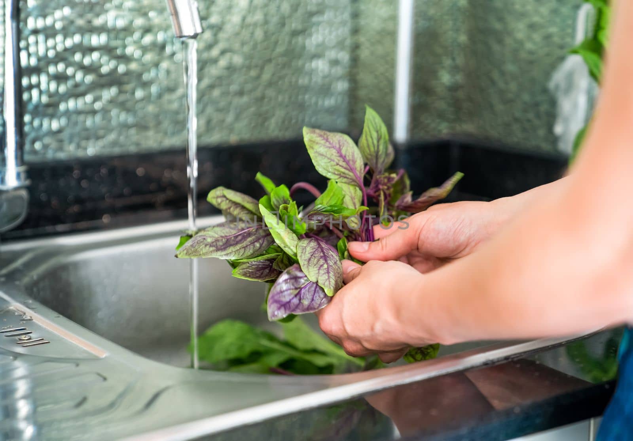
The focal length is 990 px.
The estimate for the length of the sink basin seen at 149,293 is 42.3 cm.
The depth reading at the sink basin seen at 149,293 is 91.7 cm.
